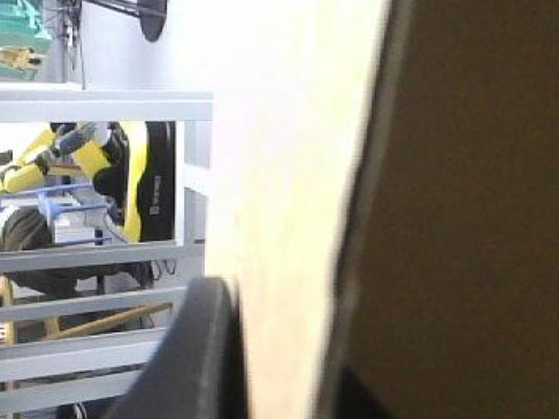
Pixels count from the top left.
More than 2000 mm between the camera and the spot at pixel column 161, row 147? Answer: yes
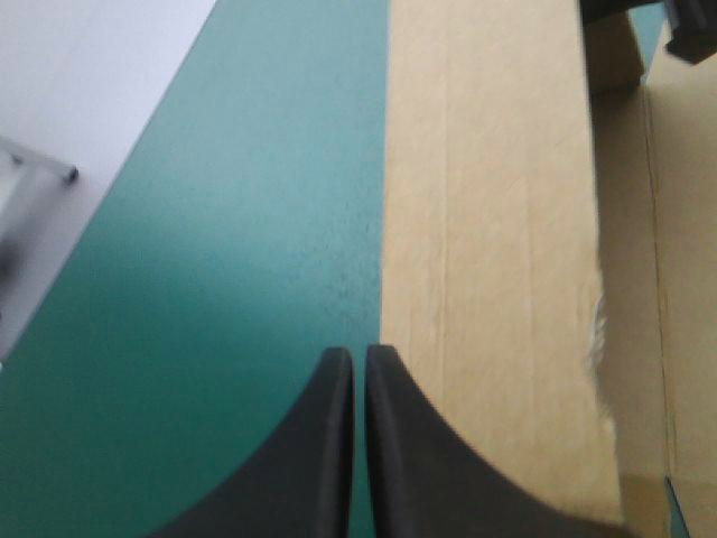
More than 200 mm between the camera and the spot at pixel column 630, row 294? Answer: yes
